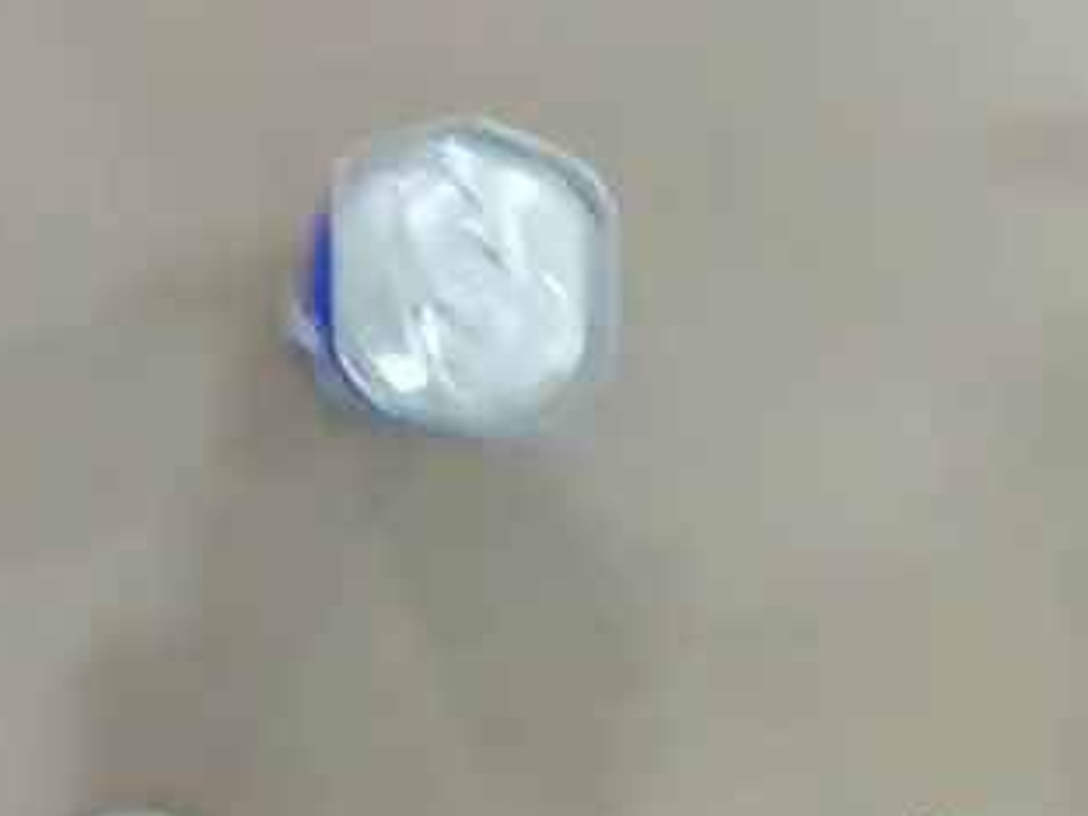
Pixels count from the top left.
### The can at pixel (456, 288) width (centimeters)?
about 5.4 cm

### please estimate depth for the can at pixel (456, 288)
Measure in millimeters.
about 205 mm

